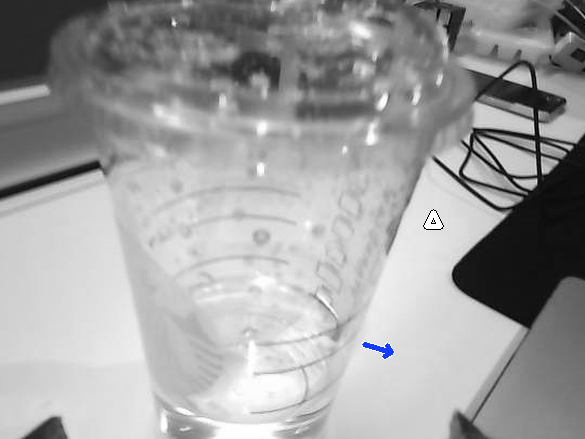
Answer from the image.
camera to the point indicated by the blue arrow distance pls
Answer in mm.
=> 232 mm
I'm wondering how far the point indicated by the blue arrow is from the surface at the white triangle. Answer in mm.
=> 132 mm
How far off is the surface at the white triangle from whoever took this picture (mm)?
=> 336 mm
